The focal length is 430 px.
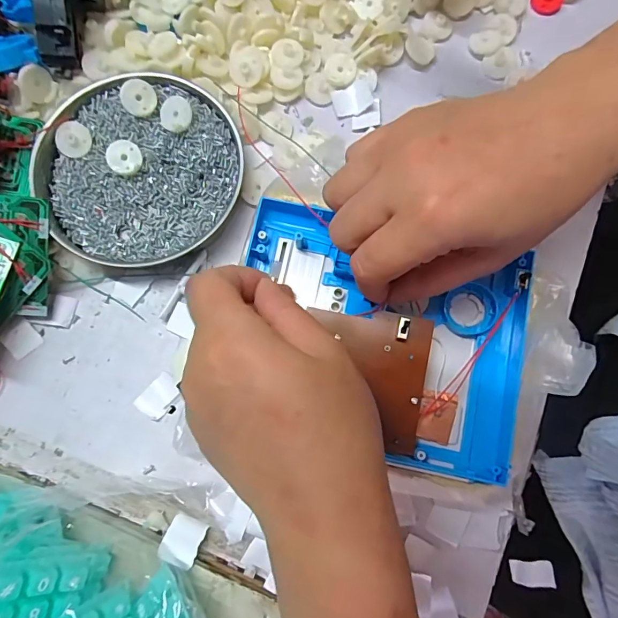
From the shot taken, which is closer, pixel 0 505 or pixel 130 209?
pixel 0 505

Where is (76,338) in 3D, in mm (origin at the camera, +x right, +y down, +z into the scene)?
(-154, 20, 282)

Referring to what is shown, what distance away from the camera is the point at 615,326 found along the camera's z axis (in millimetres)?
333

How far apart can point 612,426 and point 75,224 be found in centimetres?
38.7

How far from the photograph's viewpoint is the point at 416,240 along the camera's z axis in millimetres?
173

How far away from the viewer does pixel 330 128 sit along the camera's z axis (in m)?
0.313

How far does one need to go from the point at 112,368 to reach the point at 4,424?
0.245 feet

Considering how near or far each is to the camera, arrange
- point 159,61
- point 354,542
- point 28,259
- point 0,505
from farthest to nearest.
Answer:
point 159,61 > point 28,259 > point 0,505 > point 354,542

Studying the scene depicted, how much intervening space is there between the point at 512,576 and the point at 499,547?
113mm

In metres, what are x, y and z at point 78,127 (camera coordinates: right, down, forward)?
(-0.156, -0.123, 0.288)

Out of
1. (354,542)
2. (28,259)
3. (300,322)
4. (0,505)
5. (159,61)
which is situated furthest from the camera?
(159,61)

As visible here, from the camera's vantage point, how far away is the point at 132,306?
28.6 centimetres

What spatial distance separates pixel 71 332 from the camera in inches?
11.09

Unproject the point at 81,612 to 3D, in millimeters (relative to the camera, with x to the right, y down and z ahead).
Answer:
(-115, 154, 216)

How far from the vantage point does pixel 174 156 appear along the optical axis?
29.8cm

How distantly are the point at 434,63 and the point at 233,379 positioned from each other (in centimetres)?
29.1

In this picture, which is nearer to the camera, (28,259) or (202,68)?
(28,259)

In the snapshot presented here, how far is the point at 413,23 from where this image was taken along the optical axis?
325 mm

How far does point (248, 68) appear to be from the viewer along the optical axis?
0.298 metres

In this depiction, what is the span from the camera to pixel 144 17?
0.296 meters

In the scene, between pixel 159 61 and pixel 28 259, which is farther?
pixel 159 61

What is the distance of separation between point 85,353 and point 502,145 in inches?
10.52

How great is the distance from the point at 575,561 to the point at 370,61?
1.303 feet
